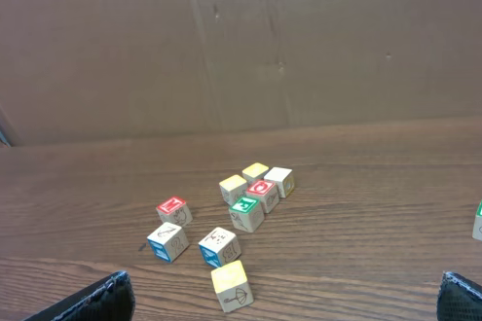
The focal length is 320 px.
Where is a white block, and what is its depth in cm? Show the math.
Location: (278, 175)
Edge pixels: (272, 168), (292, 190)
Span in pixels = √((292 − 272)² + (190 − 168)²) = 30 px
Real span ≈ 4.1 cm
Depth = focal length × real span ÷ span in pixels = 320 × 4.1 ÷ 30 = 43.7 cm
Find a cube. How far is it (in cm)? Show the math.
Location: (220, 248)
Edge pixels: (202, 254), (236, 238)
Span in pixels = √((236 − 202)² + (254 − 238)²) = 38 px
Real span ≈ 4.0 cm
Depth = focal length × real span ÷ span in pixels = 320 × 4.0 ÷ 38 = 33.7 cm
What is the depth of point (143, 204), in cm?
48.5
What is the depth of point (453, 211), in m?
0.358
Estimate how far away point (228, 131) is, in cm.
68.1
